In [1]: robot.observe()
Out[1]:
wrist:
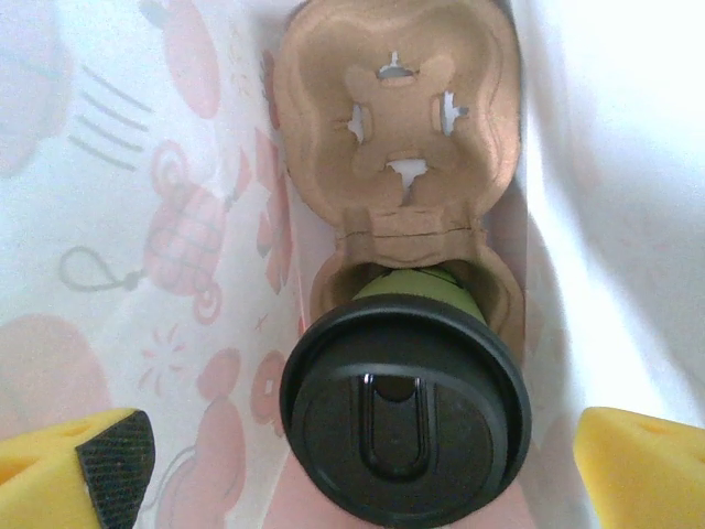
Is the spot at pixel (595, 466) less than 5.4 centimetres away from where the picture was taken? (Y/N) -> N
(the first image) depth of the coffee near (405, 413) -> ~13.7 centimetres
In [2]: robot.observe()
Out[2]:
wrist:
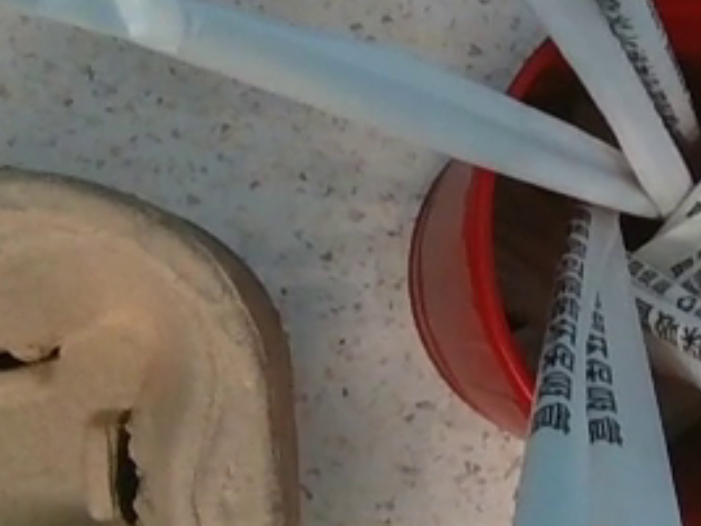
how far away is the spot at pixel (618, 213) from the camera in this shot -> ~19.4 centimetres
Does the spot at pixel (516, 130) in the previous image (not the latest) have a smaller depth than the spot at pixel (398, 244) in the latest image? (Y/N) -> Y
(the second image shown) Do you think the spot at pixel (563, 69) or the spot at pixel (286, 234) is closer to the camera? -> the spot at pixel (563, 69)
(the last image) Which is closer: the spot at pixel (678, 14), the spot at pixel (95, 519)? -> the spot at pixel (678, 14)
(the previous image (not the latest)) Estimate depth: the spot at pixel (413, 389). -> ~13.3 centimetres
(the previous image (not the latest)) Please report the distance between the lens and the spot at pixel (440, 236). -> ~20.1 centimetres
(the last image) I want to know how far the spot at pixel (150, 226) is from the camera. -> ~16.9 centimetres
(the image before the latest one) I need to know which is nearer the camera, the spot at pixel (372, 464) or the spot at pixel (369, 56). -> the spot at pixel (372, 464)
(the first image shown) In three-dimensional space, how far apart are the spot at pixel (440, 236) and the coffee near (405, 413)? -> ~9.2 centimetres
